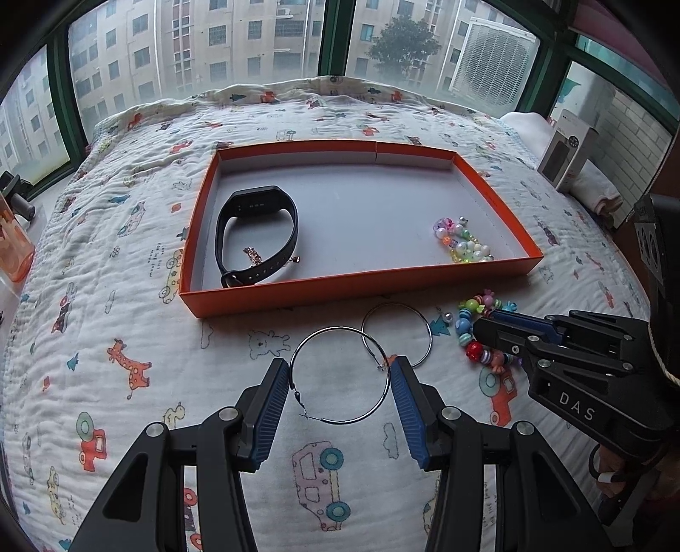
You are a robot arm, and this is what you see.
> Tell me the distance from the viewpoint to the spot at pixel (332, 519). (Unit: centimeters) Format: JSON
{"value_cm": 10.3}
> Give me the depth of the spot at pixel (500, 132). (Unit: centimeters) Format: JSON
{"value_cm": 48.2}
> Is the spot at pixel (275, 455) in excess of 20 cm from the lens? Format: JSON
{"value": false}
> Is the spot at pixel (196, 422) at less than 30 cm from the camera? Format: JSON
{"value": true}
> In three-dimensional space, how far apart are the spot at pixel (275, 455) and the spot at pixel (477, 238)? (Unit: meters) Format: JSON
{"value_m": 0.257}
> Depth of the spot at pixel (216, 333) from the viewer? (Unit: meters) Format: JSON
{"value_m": 0.157}
